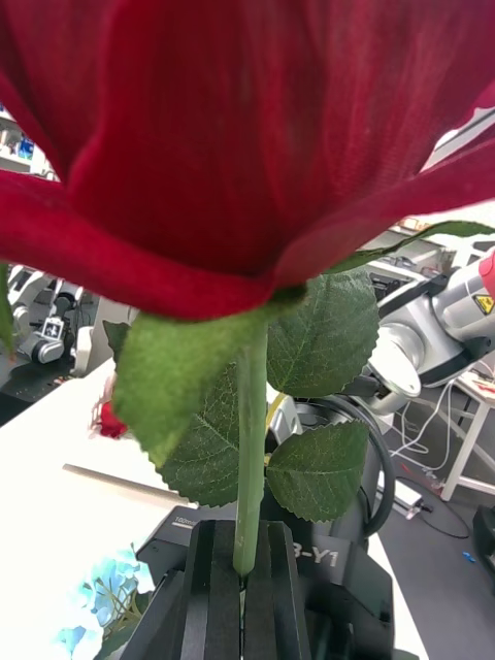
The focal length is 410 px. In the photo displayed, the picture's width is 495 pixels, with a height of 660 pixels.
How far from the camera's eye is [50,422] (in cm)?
80.0

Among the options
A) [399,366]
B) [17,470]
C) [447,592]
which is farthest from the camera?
[447,592]

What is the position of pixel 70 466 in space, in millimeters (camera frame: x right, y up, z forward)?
(-298, -234, 687)

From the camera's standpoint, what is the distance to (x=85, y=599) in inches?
15.68

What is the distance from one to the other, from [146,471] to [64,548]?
0.592 ft

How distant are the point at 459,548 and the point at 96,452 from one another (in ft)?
7.052

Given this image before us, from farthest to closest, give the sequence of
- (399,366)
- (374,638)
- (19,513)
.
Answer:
(19,513)
(399,366)
(374,638)

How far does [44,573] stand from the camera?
1.586 ft

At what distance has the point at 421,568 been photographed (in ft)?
6.126

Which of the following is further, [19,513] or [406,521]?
[406,521]

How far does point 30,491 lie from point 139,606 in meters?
0.275

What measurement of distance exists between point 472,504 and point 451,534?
0.504m

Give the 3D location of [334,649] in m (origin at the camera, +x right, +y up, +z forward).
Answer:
(0.035, -0.124, 0.154)

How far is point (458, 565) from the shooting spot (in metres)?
1.963

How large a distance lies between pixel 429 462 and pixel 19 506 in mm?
3066

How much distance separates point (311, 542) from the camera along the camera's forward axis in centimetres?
16.8

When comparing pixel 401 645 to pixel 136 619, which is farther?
pixel 401 645

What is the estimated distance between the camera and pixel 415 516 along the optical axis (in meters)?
2.281

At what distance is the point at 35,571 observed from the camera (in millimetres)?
483

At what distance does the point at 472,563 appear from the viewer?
2.002 metres

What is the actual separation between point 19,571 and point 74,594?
125mm

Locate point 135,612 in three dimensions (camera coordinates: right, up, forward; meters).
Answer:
(-0.118, -0.305, 0.432)

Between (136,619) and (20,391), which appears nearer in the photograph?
(136,619)
